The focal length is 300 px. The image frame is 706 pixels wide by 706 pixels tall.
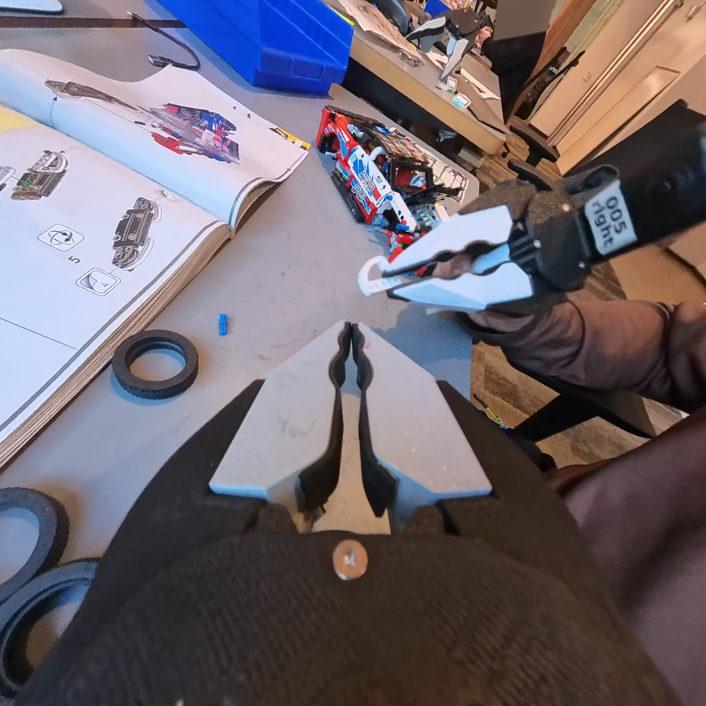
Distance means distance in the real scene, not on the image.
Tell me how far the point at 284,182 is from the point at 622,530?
47.0cm

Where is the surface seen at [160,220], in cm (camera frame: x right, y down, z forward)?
(-13.7, -9.4, 21.1)

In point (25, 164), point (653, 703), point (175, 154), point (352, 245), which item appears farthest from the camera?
point (352, 245)

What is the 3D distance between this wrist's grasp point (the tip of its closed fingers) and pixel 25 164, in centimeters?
23.9

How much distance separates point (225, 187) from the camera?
0.820 ft

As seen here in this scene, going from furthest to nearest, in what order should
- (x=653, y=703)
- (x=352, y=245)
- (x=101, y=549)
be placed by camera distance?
(x=352, y=245)
(x=101, y=549)
(x=653, y=703)

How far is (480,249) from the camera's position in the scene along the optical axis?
206 millimetres

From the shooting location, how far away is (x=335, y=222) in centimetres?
35.6

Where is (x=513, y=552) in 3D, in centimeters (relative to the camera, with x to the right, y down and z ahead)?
(2.9, 3.7, 5.4)

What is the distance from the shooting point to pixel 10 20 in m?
0.309

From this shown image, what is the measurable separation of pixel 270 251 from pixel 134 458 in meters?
0.202

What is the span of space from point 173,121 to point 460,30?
0.783 meters

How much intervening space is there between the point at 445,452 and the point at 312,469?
3.3 centimetres

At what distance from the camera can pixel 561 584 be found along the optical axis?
5.0 cm

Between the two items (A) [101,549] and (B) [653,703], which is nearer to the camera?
(B) [653,703]

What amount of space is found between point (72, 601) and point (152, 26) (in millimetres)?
672

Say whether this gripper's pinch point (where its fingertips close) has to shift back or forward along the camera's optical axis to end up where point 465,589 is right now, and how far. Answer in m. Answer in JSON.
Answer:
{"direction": "back", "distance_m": 0.106}

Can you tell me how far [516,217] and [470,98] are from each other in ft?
2.358

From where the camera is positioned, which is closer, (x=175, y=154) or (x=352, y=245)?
(x=175, y=154)

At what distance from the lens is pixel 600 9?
4930 mm

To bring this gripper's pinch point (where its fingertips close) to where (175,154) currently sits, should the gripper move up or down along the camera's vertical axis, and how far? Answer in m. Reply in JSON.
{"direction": "up", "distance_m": 0.148}

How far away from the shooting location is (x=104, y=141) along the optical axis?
0.232 meters

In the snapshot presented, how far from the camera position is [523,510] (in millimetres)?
61

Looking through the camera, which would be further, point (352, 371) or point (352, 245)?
point (352, 245)

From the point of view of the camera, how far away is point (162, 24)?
17.79 inches

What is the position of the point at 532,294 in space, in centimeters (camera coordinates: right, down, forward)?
(12.4, -4.0, 20.4)

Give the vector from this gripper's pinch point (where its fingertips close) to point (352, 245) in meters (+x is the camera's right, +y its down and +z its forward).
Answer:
(0.000, -0.110, 0.192)
